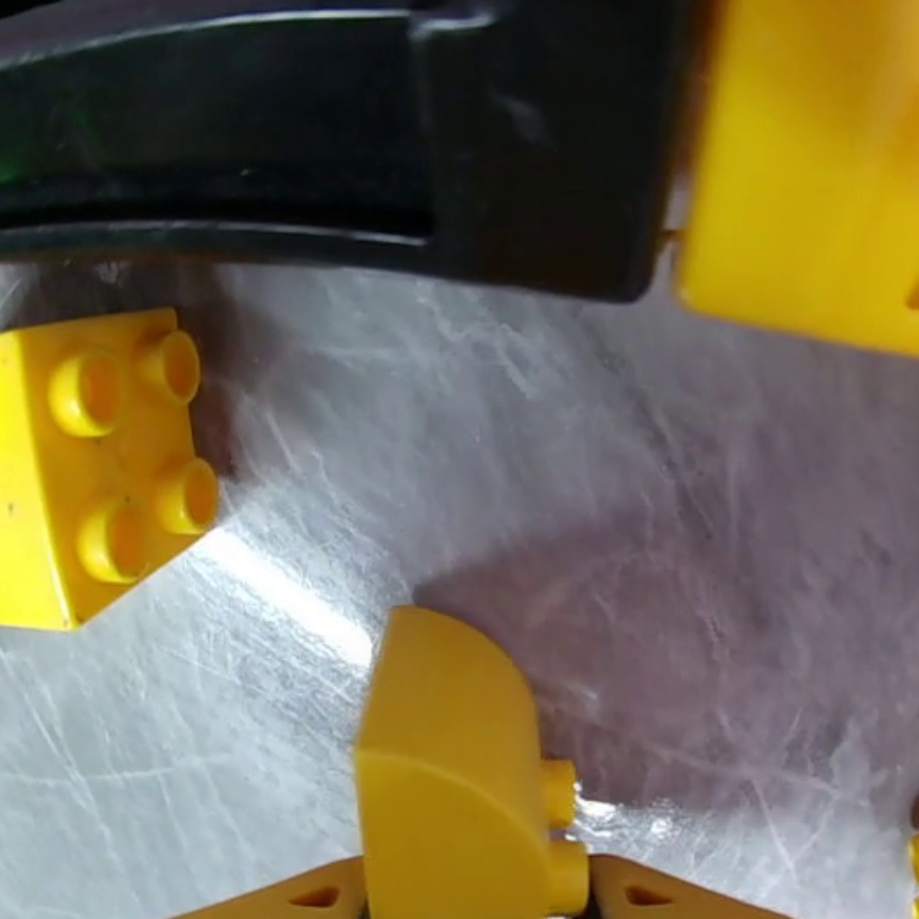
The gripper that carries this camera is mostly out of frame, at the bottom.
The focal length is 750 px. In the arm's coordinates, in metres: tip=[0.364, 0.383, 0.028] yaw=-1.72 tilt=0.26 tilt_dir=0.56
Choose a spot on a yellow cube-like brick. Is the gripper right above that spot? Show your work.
Yellow cube-like brick: at (32, 474)
Where the gripper would land: (493, 884)
Offset right in the picture ≈ -0.043 m
Offset up in the picture ≈ 0.059 m
Picture right, in the arm's axes = (cos(yaw), sin(yaw)) = (cos(-1.72), sin(-1.72)) = (-0.149, -0.989)
Picture up, in the arm's axes = (-sin(yaw), cos(yaw)) = (0.989, -0.149)
Move = offset right × picture right + offset up × picture up = -0.043 × (-0.149, -0.989) + 0.059 × (0.989, -0.149) = (0.065, 0.034) m
New position = tip + move = (0.364, 0.383) + (0.065, 0.034) = (0.429, 0.417) m
Distance to move = √(0.065² + 0.034²) = 0.073 m
Lined up (within 0.02 m)? 0.073 ≥ 0.02, so no
